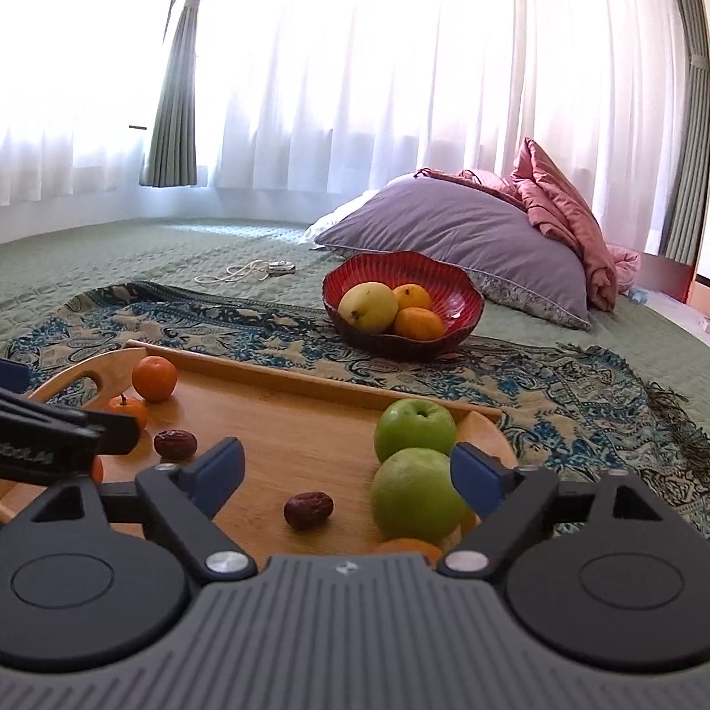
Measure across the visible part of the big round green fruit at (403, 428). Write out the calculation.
Actual size ≈ 5.4 cm
Edge pixels: (374, 432), (455, 423)
Apparent size = √((455 − 374)² + (432 − 423)²) = 81 px
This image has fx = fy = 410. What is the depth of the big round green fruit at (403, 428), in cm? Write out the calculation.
Depth = focal length × actual size ÷ apparent size = 410 × 5.4 ÷ 81 = 27.3 cm
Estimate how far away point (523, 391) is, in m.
0.419
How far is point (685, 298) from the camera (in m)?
1.317
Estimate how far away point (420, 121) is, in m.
1.376
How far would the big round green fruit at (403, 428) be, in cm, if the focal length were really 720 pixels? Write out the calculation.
Depth = focal length × actual size ÷ apparent size = 720 × 5.4 ÷ 81 = 48.0 cm
